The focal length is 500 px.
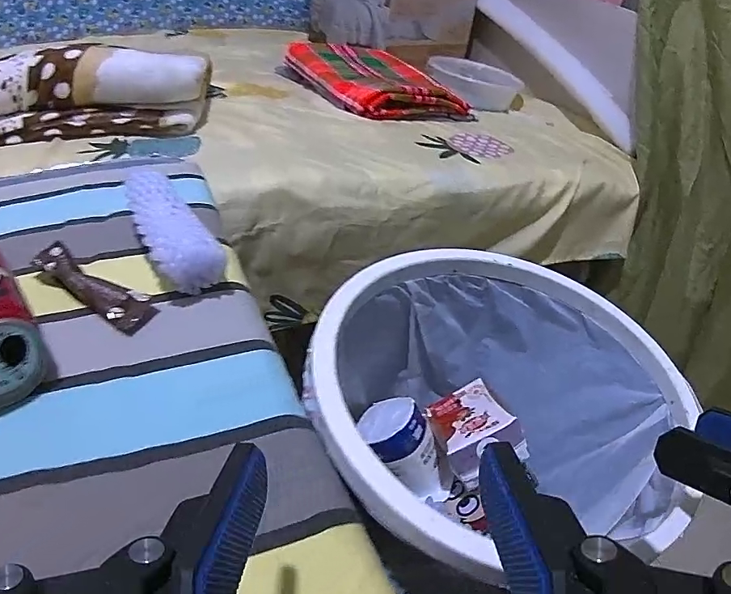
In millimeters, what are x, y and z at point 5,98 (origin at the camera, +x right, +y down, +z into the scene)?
(-521, -295, 540)

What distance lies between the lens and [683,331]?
847 millimetres

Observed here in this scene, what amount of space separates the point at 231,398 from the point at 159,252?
96mm

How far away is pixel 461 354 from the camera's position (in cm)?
38.1

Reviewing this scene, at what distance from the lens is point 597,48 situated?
0.952 metres

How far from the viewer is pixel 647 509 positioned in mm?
238

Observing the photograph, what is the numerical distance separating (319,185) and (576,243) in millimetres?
499

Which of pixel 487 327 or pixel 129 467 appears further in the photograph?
pixel 487 327

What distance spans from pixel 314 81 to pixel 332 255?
44.8 cm

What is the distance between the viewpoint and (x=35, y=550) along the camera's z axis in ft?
0.463

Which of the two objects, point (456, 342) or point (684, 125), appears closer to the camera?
point (456, 342)

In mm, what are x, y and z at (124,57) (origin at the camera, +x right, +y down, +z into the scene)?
(-343, -343, 591)

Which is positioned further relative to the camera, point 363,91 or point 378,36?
point 378,36

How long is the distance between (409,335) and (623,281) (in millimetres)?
744

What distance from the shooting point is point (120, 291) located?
0.830 ft

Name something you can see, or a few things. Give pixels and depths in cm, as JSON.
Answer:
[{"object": "bin", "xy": [608, 316], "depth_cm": 33.0}, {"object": "striped cloth", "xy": [75, 405], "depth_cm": 19.9}, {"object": "strawberry carton", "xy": [475, 415], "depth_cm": 32.4}]

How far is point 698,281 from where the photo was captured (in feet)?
2.685

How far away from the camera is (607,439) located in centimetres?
30.8
